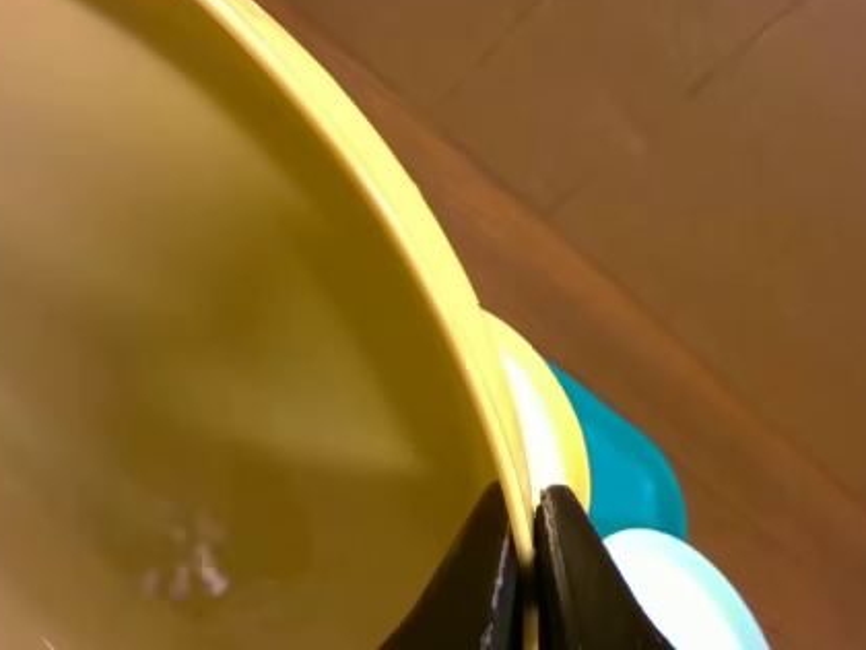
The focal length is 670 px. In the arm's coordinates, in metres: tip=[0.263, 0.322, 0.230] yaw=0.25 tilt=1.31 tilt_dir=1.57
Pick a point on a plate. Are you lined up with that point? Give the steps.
Plate: at (120, 322)
Spot straight below the gripper: (398, 583)
Error right in the picture ~ -0.056 m
Error up in the picture ~ 0.032 m
Picture right, in the arm's axes = (cos(yaw), sin(yaw)) = (cos(0.25), sin(0.25)) = (0.969, 0.247)
Picture up, in the arm's axes = (-sin(yaw), cos(yaw)) = (-0.247, 0.969)
Move = error right * picture right + error up * picture up = -0.056 * (0.969, 0.247) + 0.032 * (-0.247, 0.969) = (-0.062, 0.017) m
Goal = tip + move = (0.263, 0.322) + (-0.062, 0.017) = (0.201, 0.339) m
Length of the move = sqrt((-0.062)**2 + 0.017**2) = 0.064 m
Lined up (within 0.02 m)? 0.064 >= 0.02, so no
